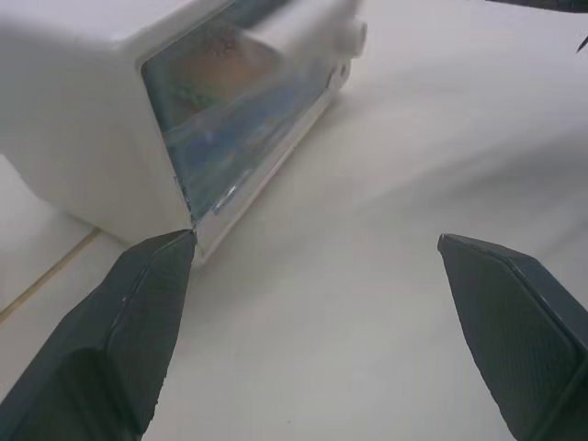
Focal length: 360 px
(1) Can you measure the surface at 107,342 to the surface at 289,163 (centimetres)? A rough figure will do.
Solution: 32 cm
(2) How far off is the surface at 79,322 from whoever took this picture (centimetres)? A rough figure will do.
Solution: 6 cm
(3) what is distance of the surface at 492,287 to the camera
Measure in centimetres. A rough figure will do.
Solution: 8 cm
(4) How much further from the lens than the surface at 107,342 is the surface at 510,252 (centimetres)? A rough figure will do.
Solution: 2 cm
